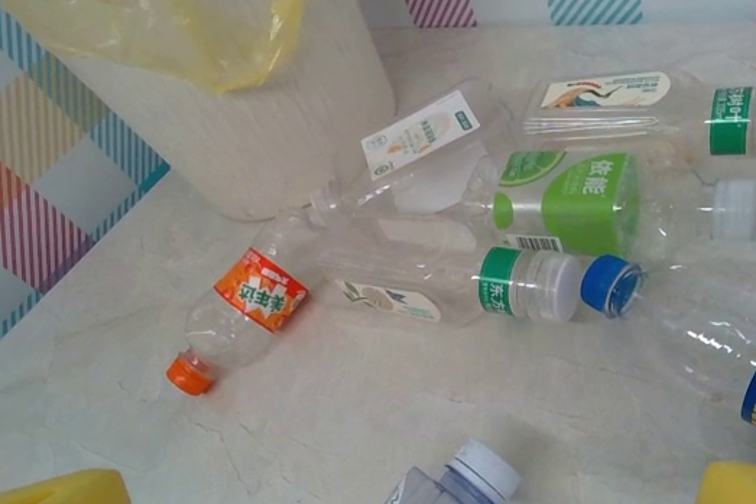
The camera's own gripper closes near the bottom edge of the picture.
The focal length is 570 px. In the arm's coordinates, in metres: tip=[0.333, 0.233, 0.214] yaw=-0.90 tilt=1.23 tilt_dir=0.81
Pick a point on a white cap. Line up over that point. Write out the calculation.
White cap: at (486, 474)
Spot straight below the gripper: below the picture
Gap right in the picture ≈ -0.026 m
Gap up in the picture ≈ 0.074 m
Picture right, in the arm's axes = (cos(yaw), sin(yaw)) = (cos(-0.90), sin(-0.90)) = (0.622, -0.783)
Picture up, in the arm's axes = (-sin(yaw), cos(yaw)) = (0.783, 0.622)
Move = gap right × picture right + gap up × picture up = -0.026 × (0.622, -0.783) + 0.074 × (0.783, 0.622) = (0.042, 0.066) m
Target = tip + move = (0.333, 0.233) + (0.042, 0.066) = (0.375, 0.299) m
Length of the move = √(0.042² + 0.066²) = 0.078 m
Lined up to begin with (within 0.02 m)? 0.078 ≥ 0.02, so no
